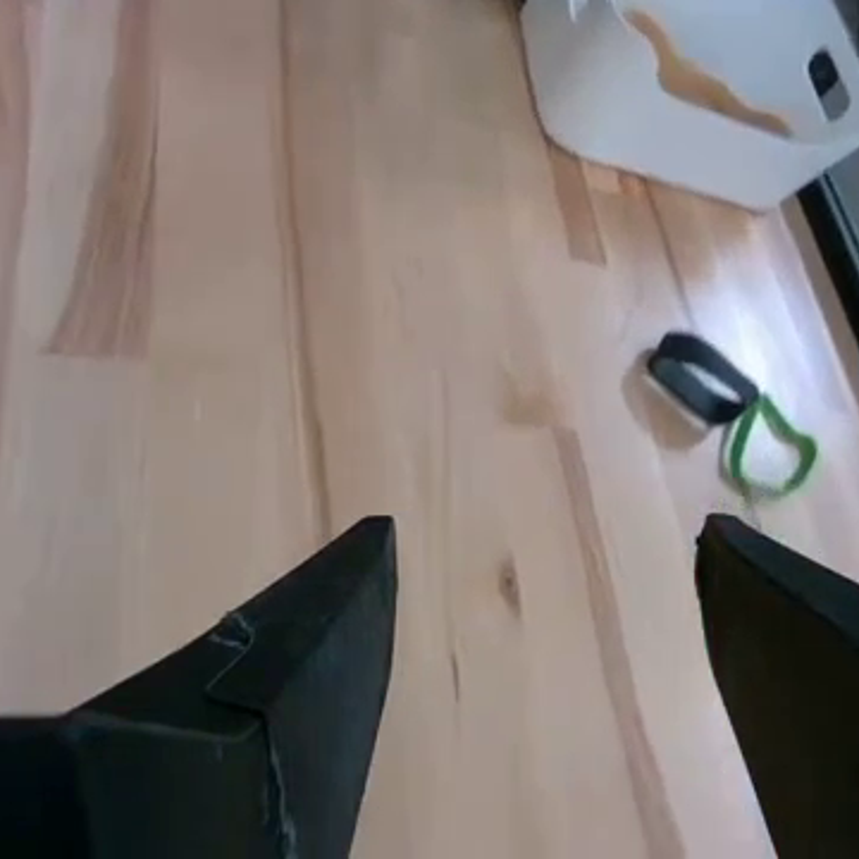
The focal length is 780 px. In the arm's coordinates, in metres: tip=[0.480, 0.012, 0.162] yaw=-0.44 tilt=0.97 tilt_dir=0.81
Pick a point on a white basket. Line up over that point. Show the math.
White basket: at (614, 118)
Spot straight below the gripper: (300, 738)
Gap right in the image ~ 0.118 m
Gap up in the image ~ 0.310 m
Image right, in the arm's axes = (cos(yaw), sin(yaw)) = (cos(-0.44), sin(-0.44)) = (0.905, -0.426)
Image up, in the arm's axes = (-sin(yaw), cos(yaw)) = (0.426, 0.905)
Move = gap right * image right + gap up * image up = 0.118 * (0.905, -0.426) + 0.310 * (0.426, 0.905) = (0.239, 0.230) m
Goal = tip + move = (0.480, 0.012) + (0.239, 0.230) = (0.719, 0.242) m
Length of the move = sqrt(0.239**2 + 0.230**2) = 0.332 m
Lined up before the move (within 0.02 m)? 0.332 >= 0.02, so no
